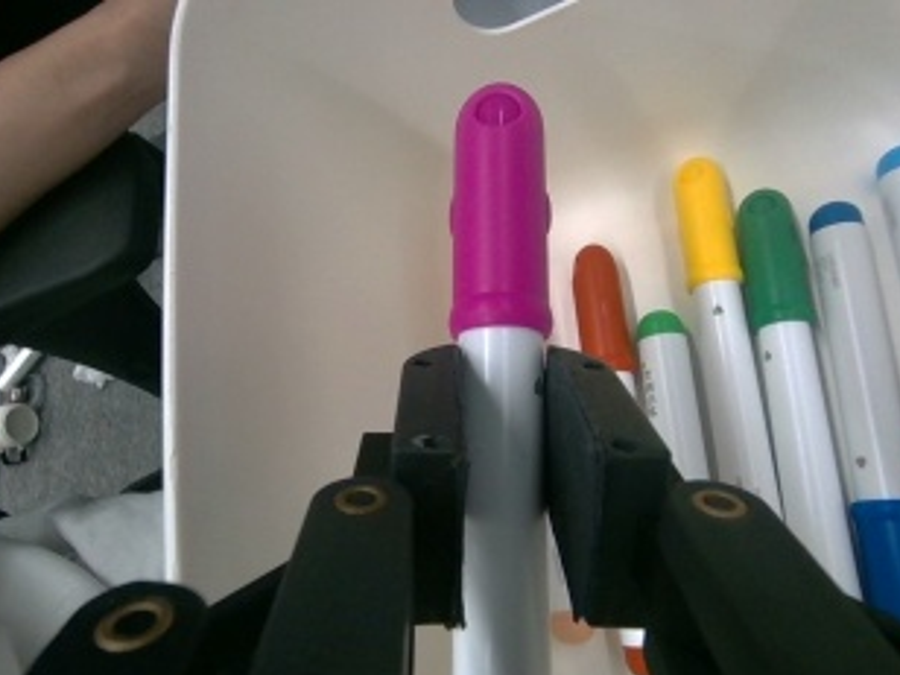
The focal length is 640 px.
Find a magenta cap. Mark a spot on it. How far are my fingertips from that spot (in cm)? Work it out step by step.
Where the fingertips would meet: pixel (487, 400), depth ~ 11.2 cm
Magenta cap: pixel (498, 220), depth ~ 10.4 cm
Forward = object depth - fingertip depth = 10.4 - 11.2 = -0.8 cm
Right of the fingertips ~ 0.1 cm
Down from the fingertips ~ -3.0 cm
Total distance = sqrt(forward**2 + right**2 + down**2) = sqrt((-0.8)**2 + 0.1**2 + (-3.0)**2) = 3.1 cm
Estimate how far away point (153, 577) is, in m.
0.350
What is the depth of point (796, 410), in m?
0.180
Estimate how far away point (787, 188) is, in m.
0.200
